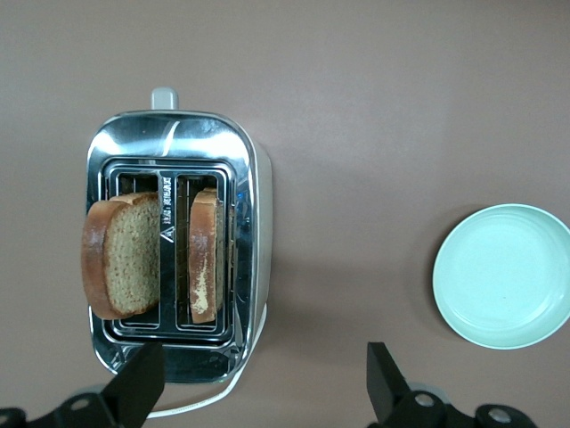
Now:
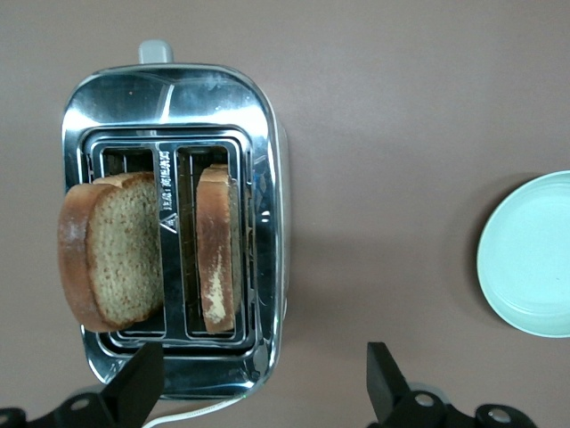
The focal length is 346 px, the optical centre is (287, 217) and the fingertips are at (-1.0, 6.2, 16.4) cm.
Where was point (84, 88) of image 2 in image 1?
[107, 126]
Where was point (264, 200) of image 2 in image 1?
[244, 219]
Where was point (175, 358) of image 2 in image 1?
[165, 345]
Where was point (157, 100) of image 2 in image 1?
[164, 138]
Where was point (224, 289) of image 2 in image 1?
[207, 286]
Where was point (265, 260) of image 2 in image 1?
[243, 267]
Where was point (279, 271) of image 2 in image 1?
[254, 276]
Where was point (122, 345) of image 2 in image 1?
[122, 334]
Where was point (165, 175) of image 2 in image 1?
[166, 196]
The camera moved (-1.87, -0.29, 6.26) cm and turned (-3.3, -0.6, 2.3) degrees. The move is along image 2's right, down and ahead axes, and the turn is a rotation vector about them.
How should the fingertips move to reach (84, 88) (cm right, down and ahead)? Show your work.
In image 1: (107, 126)
Lens distortion: small
Corrected for the turn = (107, 126) rotated by (3.3, 0.6, -2.3) degrees = (105, 112)
Disparity in y = 112 - 88 = 24 px
Pixels from centre = 112 - 217 = -105 px
Depth = (focal length * move down - pixels from centre * move ahead) / disparity = (346 * (-0.29) - (-105) * 6.26) / 24 = (-100.34 - (-657.3)) / 24 = 556.96 / 24 = 23.2 cm
Right of the camera ~ -13.8 cm
Down from the camera ~ -8.8 cm
Offset = (right, down, depth) - fingertips = (-13.8, -8.8, 23.2) - (-1.0, 6.2, 16.4) = (-12.8, -15.0, 6.8) cm
Between the fingers? no
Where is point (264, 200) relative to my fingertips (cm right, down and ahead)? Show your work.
In image 1: (244, 219)
Lens distortion: small
Corrected for the turn = (244, 219) rotated by (3.3, 0.6, -2.3) degrees = (247, 201)
Disparity in x = 247 - 264 = -17 px
Pixels from centre = 247 - 287 = -40 px
Depth = (focal length * move right - pixels from centre * move ahead) / disparity = (346 * (-1.87) - (-40) * 6.26) / (-17) = (-647.02 - (-250.4)) / (-17) = -396.62 / (-17) = 23.3 cm
Right of the camera = (x - centre x) * depth / focal length = (264 - 287) * 23.3 / 346 = -1.5 cm
Down from the camera = (y - centre y) * depth / focal length = (200 - 217) * 23.3 / 346 = -1.1 cm
Offset = (right, down, depth) - fingertips = (-1.5, -1.1, 23.3) - (-1.0, 6.2, 16.4) = (-0.5, -7.3, 6.9) cm
Between the fingers? no
